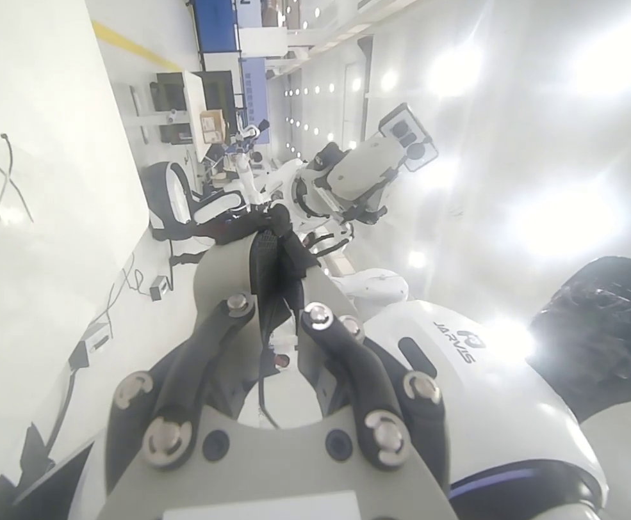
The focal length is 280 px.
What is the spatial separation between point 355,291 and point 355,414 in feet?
1.90

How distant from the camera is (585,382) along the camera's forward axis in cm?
44.8

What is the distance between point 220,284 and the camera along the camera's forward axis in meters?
0.11

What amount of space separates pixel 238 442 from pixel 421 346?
402 millimetres

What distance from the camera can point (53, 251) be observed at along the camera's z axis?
0.36 meters

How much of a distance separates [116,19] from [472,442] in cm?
321.5

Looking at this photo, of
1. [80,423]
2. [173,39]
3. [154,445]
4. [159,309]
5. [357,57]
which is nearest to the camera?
[154,445]

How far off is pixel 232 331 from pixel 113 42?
290.6 centimetres

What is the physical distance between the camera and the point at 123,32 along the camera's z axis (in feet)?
6.83

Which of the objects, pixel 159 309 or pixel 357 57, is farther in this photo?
pixel 357 57

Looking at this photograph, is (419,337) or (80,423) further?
(80,423)

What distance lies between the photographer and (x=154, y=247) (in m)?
2.25

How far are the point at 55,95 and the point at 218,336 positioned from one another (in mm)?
553

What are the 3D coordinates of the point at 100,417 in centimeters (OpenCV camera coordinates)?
(-103.8, 75.1, 130.6)

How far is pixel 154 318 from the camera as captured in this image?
6.712 ft

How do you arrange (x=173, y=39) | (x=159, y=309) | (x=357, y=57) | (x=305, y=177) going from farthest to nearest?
(x=357, y=57) > (x=173, y=39) > (x=159, y=309) > (x=305, y=177)

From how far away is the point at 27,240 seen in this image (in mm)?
315

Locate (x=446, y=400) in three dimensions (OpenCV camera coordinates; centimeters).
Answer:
(14.9, 16.3, 36.9)

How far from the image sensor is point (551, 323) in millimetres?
490

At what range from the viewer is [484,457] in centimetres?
33.6

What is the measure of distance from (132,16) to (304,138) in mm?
4376

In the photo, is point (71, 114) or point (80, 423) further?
point (80, 423)

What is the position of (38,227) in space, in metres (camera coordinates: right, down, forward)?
(-0.365, -0.043, 0.334)
